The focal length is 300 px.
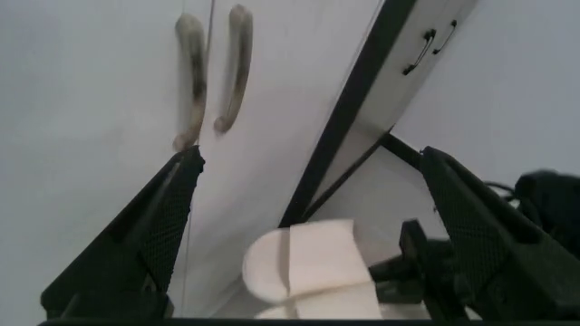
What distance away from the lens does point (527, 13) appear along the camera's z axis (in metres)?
0.783

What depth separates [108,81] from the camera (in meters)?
0.177

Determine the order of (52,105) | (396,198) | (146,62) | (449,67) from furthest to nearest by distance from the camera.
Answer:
1. (396,198)
2. (449,67)
3. (146,62)
4. (52,105)

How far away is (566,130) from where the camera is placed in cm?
85.6

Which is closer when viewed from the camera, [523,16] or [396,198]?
[523,16]

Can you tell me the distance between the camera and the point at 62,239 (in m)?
0.197

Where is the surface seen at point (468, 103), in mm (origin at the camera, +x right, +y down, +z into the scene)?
(611, -214, 980)

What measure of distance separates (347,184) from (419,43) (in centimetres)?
60.9

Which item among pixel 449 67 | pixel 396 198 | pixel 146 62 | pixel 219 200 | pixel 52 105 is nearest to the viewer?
pixel 52 105

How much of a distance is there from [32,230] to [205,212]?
185mm

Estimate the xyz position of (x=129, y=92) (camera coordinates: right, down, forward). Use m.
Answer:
(-0.104, -0.049, 0.193)

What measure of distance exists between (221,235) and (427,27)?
0.571 meters

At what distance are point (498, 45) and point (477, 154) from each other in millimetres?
368

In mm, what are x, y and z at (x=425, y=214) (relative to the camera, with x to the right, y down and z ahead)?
(545, 186, 1149)

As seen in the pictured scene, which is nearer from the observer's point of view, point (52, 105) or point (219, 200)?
point (52, 105)

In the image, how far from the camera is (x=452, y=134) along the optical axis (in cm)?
105.8

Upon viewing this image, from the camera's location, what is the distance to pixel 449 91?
0.997 metres

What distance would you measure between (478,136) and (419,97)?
0.241 m

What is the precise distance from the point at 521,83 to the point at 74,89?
3.612 ft

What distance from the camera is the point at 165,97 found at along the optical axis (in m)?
0.218

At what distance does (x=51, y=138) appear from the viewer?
163 mm

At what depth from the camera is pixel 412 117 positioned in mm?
1119

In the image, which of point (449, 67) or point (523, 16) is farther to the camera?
point (449, 67)
